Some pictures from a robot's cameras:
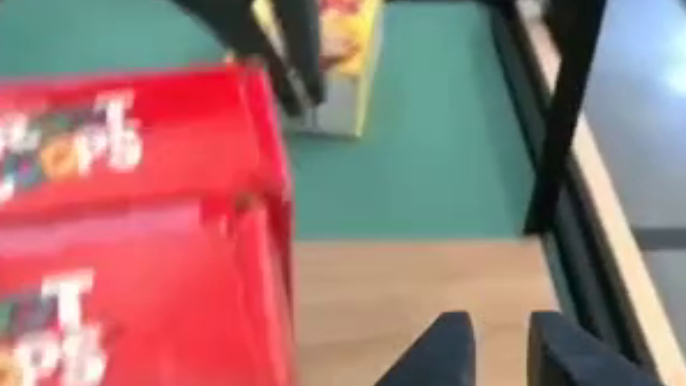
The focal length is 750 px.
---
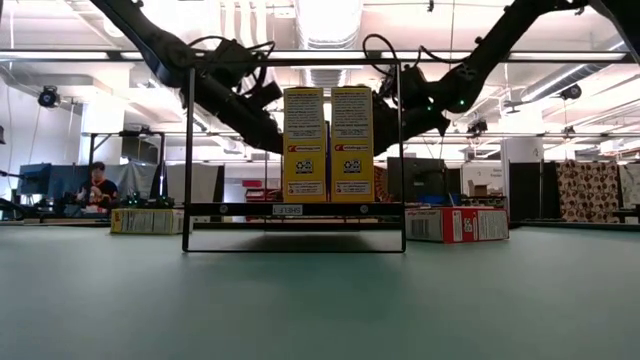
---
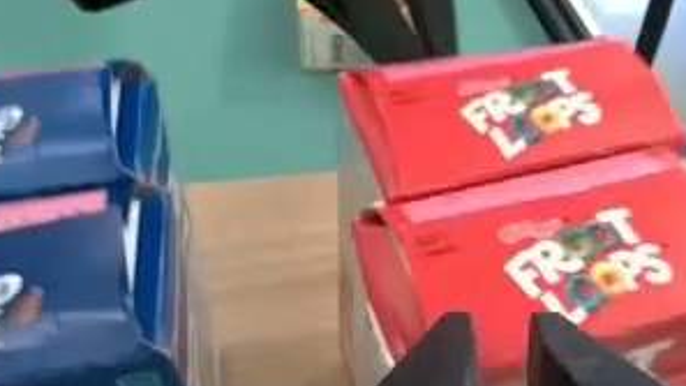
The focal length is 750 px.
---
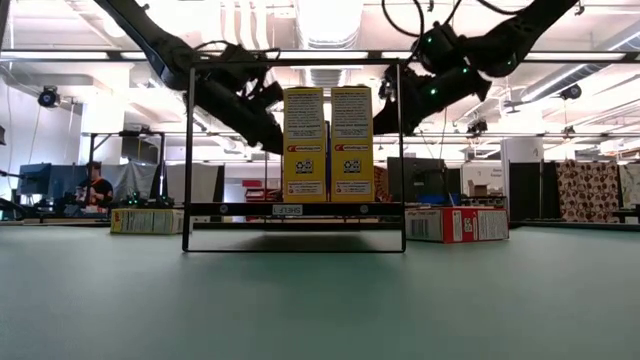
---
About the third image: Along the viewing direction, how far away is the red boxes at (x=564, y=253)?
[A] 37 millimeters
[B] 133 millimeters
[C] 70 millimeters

B

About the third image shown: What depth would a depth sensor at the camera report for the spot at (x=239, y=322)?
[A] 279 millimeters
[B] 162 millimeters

A

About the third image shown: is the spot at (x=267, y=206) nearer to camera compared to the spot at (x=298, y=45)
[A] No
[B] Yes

B

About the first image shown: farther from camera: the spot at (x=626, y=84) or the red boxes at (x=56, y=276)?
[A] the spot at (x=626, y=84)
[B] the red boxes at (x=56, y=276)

A

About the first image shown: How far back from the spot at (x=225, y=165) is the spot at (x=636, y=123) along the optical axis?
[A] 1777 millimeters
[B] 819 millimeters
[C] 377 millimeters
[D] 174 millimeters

A

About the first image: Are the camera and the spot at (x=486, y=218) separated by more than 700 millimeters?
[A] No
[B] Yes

A

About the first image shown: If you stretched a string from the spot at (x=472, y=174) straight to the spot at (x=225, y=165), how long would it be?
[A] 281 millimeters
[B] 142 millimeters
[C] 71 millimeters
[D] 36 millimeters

A

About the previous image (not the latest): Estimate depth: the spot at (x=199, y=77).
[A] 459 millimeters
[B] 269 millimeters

A

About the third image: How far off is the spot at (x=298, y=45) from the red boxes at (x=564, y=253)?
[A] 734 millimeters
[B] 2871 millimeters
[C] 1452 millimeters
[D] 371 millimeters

D

